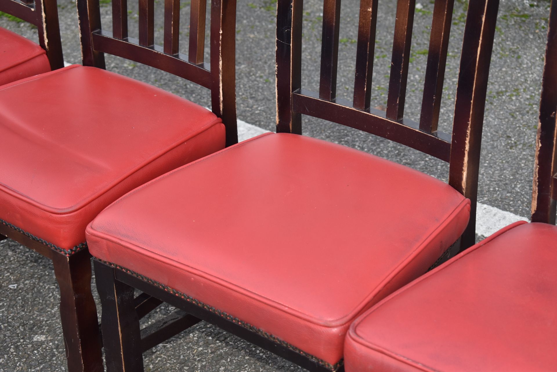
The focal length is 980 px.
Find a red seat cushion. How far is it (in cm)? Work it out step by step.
Position in the image: (285, 234)
Edges: (87, 237), (460, 234)
Apparent size = √((460 - 87)² + (237 - 234)²) = 373 px
Actual size ≈ 54.0 cm
Distance = focal length · actual size / apparent size = 980 · 54.0 / 373 = 141.9 cm
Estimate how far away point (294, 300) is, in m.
1.31
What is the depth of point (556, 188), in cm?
144.5
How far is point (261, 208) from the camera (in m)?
1.45
